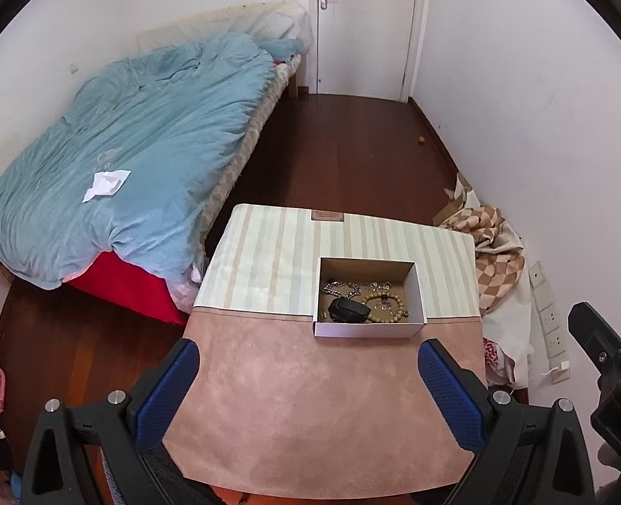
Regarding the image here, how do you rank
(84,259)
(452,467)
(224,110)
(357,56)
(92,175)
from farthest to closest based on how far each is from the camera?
1. (357,56)
2. (224,110)
3. (92,175)
4. (84,259)
5. (452,467)

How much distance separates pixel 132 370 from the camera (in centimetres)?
75.6

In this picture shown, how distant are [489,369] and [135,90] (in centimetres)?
227.6

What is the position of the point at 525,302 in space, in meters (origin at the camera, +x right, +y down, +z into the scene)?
(0.785, 0.173, 0.724)

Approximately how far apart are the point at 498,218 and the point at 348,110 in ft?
5.124

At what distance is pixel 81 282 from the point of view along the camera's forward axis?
656mm

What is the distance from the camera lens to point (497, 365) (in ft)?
2.097

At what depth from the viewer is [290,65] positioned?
4.765 feet

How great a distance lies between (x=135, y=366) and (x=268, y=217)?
76.3cm

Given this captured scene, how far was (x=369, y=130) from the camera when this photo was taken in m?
1.740

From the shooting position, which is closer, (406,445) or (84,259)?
(406,445)

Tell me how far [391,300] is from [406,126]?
71.37 inches

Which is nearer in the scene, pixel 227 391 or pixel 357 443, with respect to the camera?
pixel 357 443

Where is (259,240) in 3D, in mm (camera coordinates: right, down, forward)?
(-110, -26, 564)

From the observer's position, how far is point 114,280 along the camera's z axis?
1.923ft

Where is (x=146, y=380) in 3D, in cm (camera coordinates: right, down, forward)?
(-5.8, 4.5, 7.3)

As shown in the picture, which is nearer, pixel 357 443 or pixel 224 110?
pixel 357 443

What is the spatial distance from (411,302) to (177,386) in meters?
0.434

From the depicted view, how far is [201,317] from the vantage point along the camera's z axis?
0.455 meters

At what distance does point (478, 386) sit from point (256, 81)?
3.787ft

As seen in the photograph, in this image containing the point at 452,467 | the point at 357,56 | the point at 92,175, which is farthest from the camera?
the point at 357,56

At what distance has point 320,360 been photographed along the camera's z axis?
0.416 meters

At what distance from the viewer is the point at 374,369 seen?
0.406 m
